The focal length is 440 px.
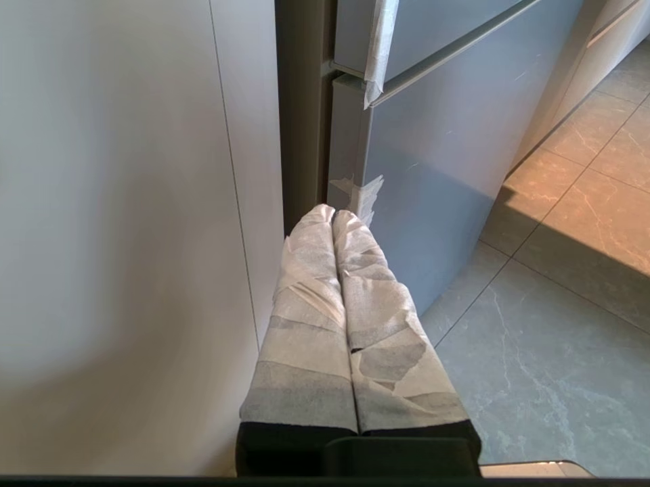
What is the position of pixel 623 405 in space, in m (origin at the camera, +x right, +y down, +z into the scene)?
(0.681, 0.372, 1.049)

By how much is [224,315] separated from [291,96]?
266mm

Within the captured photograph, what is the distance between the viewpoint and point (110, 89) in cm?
26.8

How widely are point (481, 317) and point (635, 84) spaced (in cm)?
150.0

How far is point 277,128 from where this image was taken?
0.437 metres

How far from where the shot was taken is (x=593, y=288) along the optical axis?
4.155ft

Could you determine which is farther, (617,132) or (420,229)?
(617,132)

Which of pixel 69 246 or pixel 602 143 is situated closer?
pixel 69 246

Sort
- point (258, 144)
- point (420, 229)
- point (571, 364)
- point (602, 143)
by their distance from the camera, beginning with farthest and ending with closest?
point (602, 143)
point (571, 364)
point (420, 229)
point (258, 144)

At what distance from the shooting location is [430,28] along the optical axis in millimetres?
432

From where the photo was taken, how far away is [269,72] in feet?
1.264

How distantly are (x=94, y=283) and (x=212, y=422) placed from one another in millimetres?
409

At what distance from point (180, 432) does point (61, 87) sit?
49.8 cm

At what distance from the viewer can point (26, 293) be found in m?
0.290

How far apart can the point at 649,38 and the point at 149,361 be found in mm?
2760

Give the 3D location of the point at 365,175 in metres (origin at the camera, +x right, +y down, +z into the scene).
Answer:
(0.041, -0.070, 0.458)

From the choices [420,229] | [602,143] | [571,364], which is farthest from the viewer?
[602,143]

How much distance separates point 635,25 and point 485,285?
4.246ft

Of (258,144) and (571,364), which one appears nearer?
(258,144)

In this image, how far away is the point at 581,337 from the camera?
3.810 ft

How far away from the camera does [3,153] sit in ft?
0.768

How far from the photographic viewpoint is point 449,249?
3.209 ft

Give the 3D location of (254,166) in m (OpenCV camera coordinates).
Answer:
(-0.070, -0.077, 0.434)
